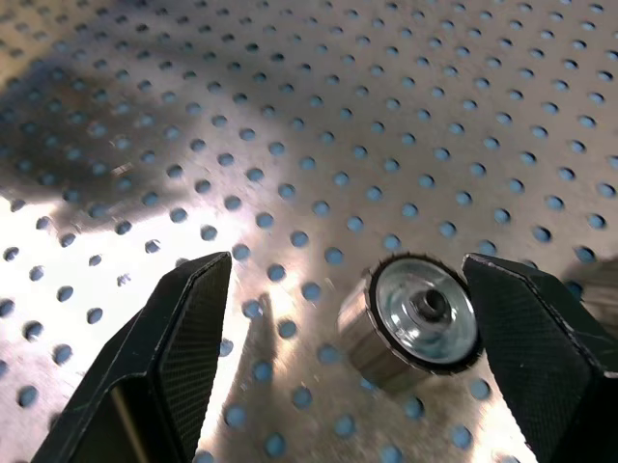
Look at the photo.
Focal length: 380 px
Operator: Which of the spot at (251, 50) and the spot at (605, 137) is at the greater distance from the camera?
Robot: The spot at (251, 50).
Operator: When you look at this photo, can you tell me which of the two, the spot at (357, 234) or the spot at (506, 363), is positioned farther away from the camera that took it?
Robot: The spot at (357, 234).
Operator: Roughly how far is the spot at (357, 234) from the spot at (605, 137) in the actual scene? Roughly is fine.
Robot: 5 inches.
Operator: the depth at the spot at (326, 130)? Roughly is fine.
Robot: 7 inches.
